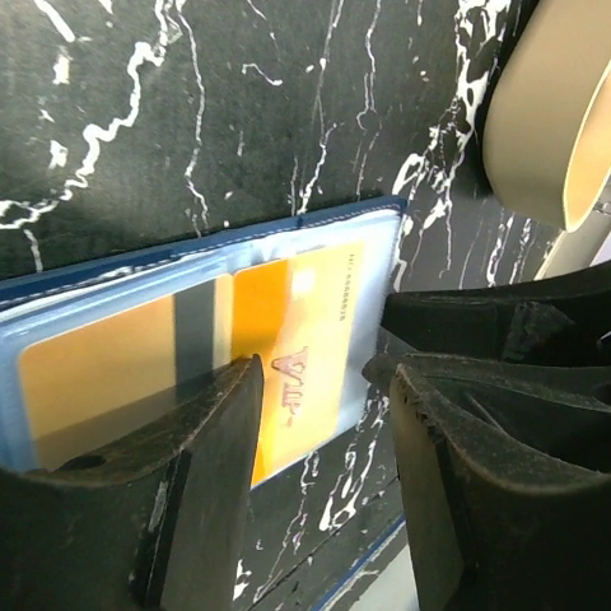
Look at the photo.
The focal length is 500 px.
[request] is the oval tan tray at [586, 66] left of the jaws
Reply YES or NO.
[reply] NO
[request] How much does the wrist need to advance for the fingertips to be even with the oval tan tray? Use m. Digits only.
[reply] 0.112
